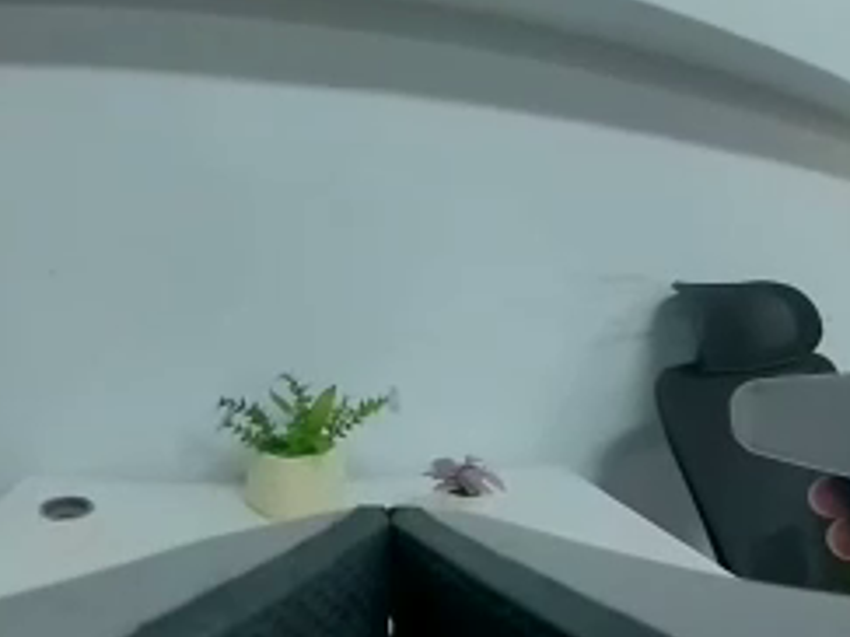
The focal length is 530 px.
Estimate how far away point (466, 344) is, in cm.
79.8
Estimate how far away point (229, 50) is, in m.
0.71
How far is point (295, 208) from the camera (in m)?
0.73
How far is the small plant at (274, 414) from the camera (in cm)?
68.2
